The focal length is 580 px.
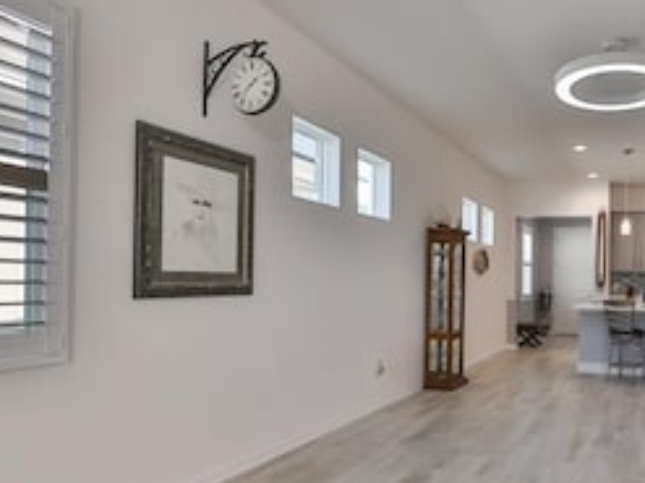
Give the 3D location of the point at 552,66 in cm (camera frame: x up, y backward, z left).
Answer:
(139, -432, -181)

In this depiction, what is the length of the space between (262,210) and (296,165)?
600mm

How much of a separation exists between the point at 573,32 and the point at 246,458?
3.45 metres

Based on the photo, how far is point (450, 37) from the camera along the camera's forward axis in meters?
4.07

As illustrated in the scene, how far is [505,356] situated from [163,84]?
21.3 feet

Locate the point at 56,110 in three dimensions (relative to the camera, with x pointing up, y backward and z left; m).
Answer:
(0.51, -2.92, 0.97)

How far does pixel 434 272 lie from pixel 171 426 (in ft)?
11.6

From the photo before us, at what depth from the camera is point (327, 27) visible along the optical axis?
4.24 metres

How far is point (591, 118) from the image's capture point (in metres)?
5.50

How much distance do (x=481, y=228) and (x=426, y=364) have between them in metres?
2.80

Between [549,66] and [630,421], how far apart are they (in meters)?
3.04

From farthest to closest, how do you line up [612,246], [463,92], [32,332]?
[612,246] > [463,92] > [32,332]

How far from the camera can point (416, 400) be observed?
5.59 metres

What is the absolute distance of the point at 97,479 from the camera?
3025mm

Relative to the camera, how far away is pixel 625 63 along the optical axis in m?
3.08

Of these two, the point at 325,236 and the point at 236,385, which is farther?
the point at 325,236

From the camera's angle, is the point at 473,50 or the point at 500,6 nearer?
the point at 500,6

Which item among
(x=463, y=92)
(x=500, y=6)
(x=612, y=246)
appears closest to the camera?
(x=500, y=6)

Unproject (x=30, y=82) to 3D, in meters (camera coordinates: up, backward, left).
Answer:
(0.61, -2.84, 1.02)

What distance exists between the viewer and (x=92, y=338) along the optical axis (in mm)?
3049

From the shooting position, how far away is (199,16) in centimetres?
363

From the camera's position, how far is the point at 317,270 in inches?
180
